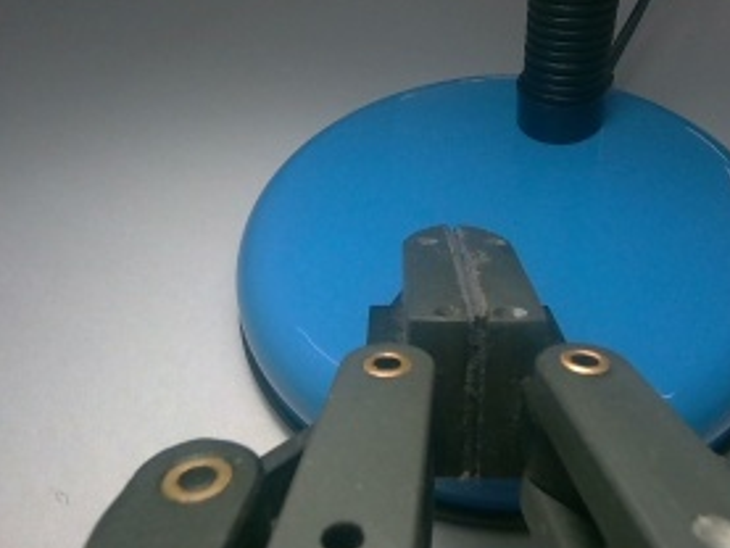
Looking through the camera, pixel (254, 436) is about 0.13 meters away.
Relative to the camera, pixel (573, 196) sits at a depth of 0.14 meters.
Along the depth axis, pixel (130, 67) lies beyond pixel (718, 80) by 0.06 meters.
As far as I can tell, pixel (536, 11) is 0.14 meters from the camera.
